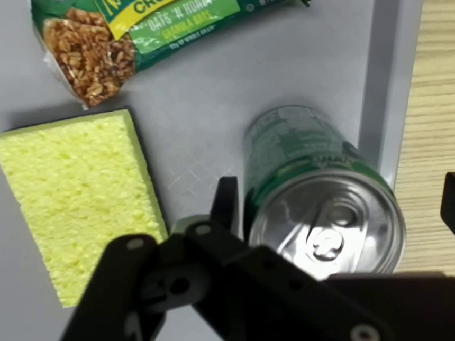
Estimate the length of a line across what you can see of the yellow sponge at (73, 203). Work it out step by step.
Real span ≈ 7.3 cm
Edges: (27, 224), (147, 171)
Span in pixels = √((147 - 27)² + (224 - 171)²) = 131 px
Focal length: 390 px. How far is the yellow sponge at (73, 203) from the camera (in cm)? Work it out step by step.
Depth = focal length × real span / span in pixels = 390 × 7.3 / 131 = 21.7 cm
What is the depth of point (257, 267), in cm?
8.9
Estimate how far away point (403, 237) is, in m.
0.135
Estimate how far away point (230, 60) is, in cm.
21.1
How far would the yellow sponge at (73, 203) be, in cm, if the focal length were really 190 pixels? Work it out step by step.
Depth = focal length × real span / span in pixels = 190 × 7.3 / 131 = 10.6 cm
